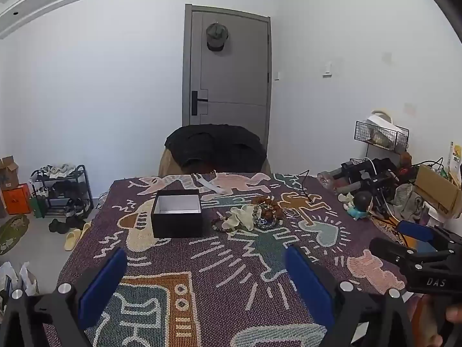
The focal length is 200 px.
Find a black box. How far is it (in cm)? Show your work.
Position in the image: (176, 216)
Edge pixels: (151, 213), (202, 213)
Size in the image = 202 - 151 = 51 px
Real size: about 10.2 cm
Depth = focal length * real size / size in the image = 200 * 10.2 / 51 = 40.0 cm
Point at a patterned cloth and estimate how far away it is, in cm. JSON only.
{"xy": [212, 307], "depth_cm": 25.5}
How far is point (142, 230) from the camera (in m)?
0.429
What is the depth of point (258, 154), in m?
0.906
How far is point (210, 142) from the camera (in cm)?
88.6
